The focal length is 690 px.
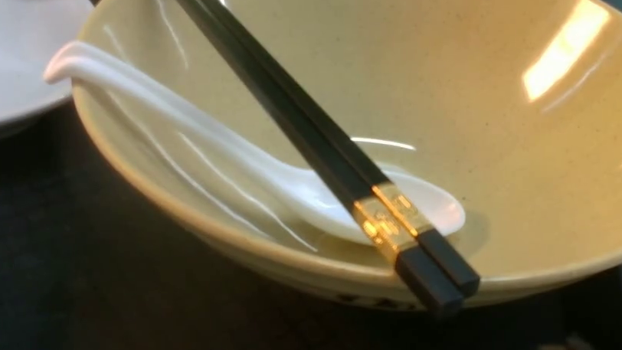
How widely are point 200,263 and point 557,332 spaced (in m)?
0.141

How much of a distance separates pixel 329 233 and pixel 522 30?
0.134 m

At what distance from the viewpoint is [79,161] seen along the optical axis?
0.315 metres

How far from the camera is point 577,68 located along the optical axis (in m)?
0.288

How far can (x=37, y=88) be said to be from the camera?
0.341 m

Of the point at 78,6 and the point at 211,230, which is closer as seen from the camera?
the point at 211,230

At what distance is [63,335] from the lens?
9.85 inches

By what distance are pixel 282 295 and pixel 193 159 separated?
0.208 ft

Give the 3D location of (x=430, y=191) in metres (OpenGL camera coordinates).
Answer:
(0.052, -0.007, -0.298)

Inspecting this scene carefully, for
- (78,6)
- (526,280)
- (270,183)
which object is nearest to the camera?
(526,280)

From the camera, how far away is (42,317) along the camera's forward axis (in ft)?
0.837

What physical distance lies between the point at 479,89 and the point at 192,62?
129mm

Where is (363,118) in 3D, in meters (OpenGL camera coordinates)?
(0.025, 0.027, -0.327)

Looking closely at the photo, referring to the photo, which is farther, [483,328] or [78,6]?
[78,6]

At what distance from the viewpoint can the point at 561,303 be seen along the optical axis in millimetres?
266

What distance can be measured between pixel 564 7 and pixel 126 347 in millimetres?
224

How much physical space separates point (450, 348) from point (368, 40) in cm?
15.3

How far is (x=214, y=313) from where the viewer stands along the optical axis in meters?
0.258

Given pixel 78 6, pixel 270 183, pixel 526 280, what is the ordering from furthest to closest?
pixel 78 6, pixel 270 183, pixel 526 280

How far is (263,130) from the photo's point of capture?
0.963ft

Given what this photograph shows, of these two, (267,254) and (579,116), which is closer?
(267,254)

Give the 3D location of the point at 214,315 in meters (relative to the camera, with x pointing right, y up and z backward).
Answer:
(-0.036, -0.052, -0.257)

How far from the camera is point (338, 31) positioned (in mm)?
327
